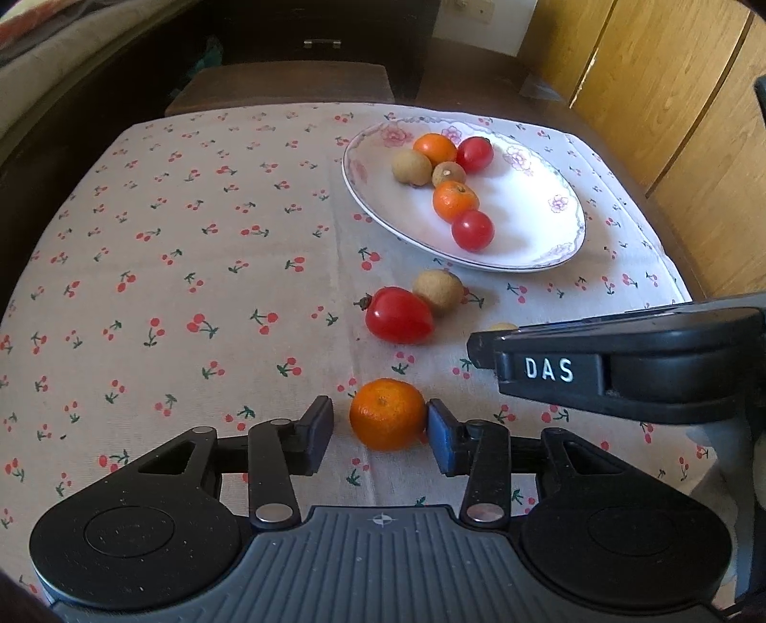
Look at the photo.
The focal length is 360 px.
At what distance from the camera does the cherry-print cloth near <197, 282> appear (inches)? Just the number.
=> 7.8
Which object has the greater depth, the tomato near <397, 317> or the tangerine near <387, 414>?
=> tomato
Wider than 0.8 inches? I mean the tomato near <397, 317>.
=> yes
